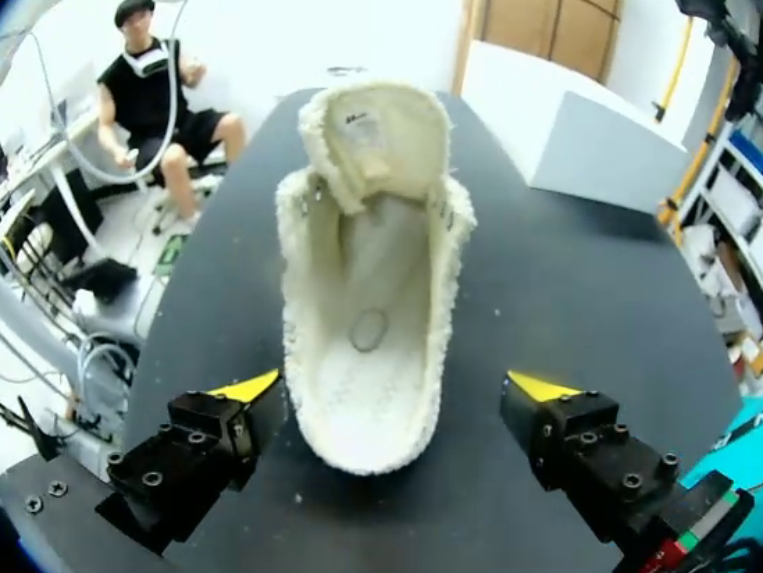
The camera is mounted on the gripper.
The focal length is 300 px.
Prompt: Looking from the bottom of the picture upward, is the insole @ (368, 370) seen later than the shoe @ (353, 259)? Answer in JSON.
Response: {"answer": "no"}

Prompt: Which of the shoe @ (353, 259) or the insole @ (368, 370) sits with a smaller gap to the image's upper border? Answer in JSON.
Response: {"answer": "the shoe"}

